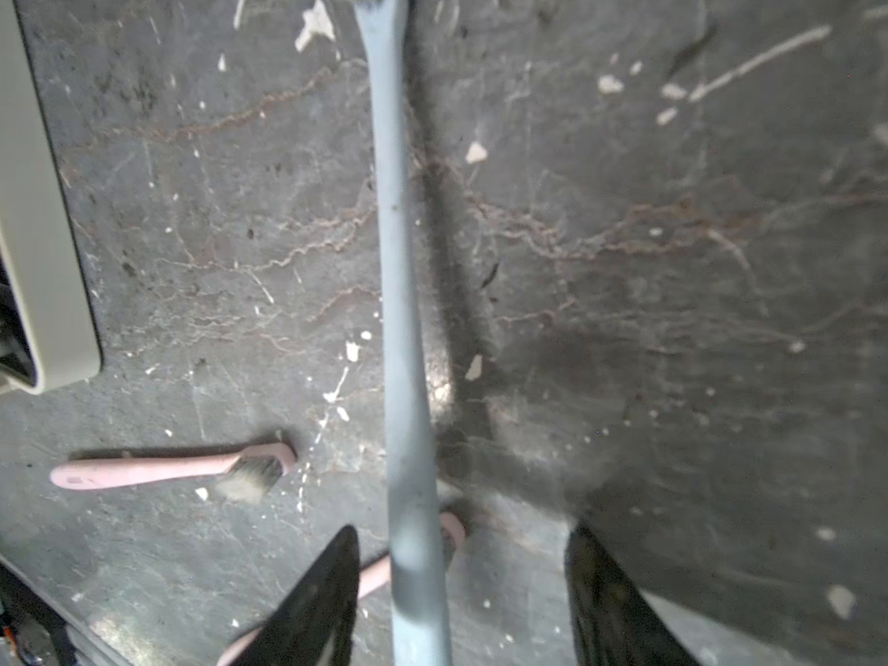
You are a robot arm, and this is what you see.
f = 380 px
For alignment with the pink toothbrush located at (252,468), the direction of travel is left.
Looking down the gripper's axis, the fingertips are behind the pink toothbrush located at (252,468) by 26 mm.
The left/right gap between the gripper fingers and the grey toothbrush located at (423,598) measures 9 mm left.
